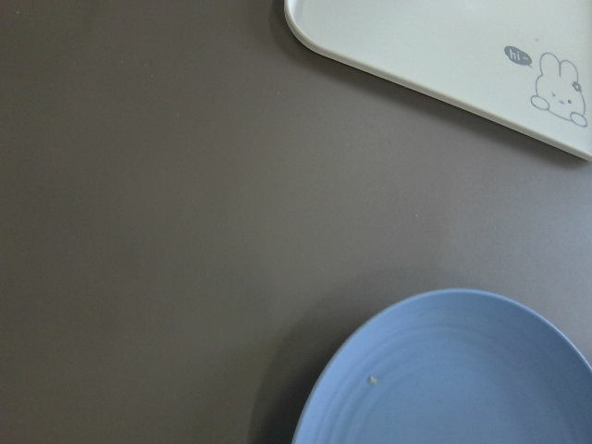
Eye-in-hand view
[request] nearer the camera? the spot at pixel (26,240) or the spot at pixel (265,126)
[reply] The spot at pixel (26,240)
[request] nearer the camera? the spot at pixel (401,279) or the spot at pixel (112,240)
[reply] The spot at pixel (112,240)
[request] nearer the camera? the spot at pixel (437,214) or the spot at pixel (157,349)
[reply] The spot at pixel (157,349)
